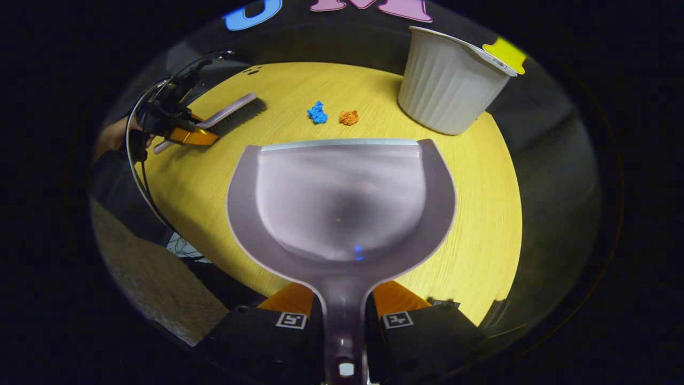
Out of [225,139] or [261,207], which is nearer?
[261,207]

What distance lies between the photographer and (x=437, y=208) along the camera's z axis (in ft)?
0.457

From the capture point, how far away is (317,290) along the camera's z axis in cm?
9.9

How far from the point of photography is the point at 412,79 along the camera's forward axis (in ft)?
0.742

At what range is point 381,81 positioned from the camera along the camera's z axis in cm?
39.1

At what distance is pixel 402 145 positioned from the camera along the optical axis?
0.166 metres

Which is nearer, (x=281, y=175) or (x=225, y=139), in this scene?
(x=281, y=175)

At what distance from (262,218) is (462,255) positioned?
0.271 meters

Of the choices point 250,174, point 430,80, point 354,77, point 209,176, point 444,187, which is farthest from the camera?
point 354,77

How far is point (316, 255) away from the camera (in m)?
0.151

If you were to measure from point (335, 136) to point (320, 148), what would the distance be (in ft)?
0.419

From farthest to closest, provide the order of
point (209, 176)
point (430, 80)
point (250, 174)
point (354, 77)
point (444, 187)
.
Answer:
point (354, 77) > point (209, 176) > point (430, 80) > point (250, 174) > point (444, 187)

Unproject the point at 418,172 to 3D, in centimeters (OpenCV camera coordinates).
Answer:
(8.0, -2.9, 16.7)

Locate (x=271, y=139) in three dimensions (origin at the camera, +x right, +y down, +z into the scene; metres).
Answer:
(-0.131, -0.119, 0.276)

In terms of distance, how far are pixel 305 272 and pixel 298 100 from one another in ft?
1.292

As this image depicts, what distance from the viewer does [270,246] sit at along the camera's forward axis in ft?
0.454

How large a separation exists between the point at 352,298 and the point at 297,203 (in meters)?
0.113

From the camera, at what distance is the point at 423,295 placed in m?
0.171

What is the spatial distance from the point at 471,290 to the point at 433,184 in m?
0.207

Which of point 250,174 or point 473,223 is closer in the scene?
point 250,174

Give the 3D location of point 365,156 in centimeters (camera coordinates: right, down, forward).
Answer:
(2.3, -4.6, 17.0)

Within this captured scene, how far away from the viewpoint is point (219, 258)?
185mm

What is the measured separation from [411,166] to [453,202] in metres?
0.067
